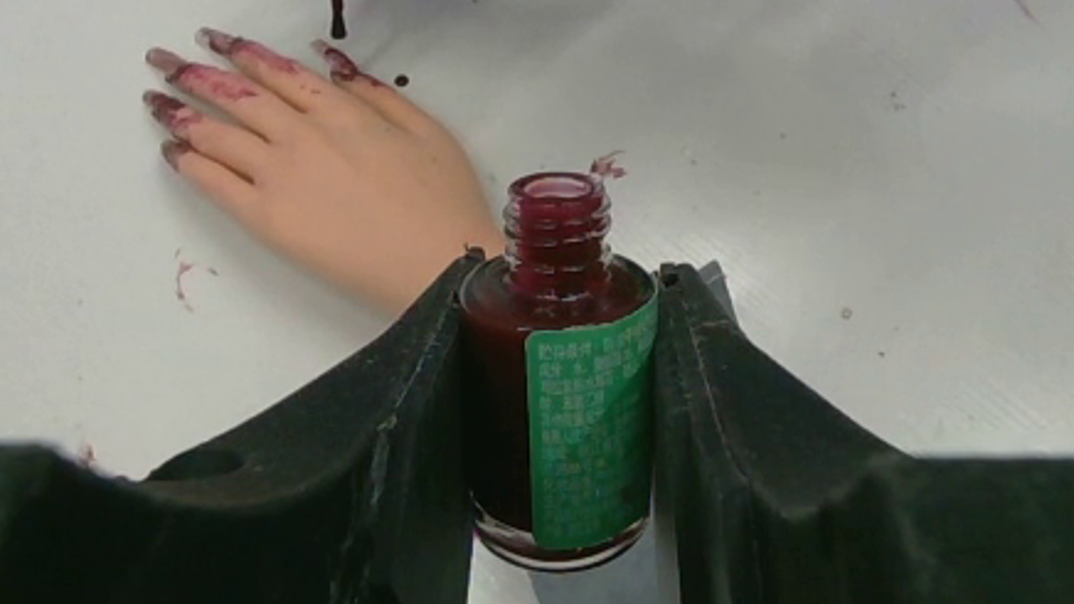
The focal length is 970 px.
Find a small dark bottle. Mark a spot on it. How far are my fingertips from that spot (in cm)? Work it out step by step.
Where the fingertips would meet: at (578, 286), depth ≈ 14.9 cm
Small dark bottle: at (560, 311), depth ≈ 11.2 cm
Ahead = object depth − fingertip depth = 11.2 − 14.9 = -3.7 cm
Right of the fingertips ≈ -0.1 cm
Down from the fingertips ≈ -0.2 cm
Straight-line distance = √(ahead² + right² + down²) = √((-3.7)² + (-0.1)² + (-0.2)²) = 3.7 cm
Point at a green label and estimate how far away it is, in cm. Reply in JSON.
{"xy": [589, 375], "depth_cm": 11.1}
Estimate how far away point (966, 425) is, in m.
0.38
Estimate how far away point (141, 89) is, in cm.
42.0
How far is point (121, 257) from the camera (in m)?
0.38
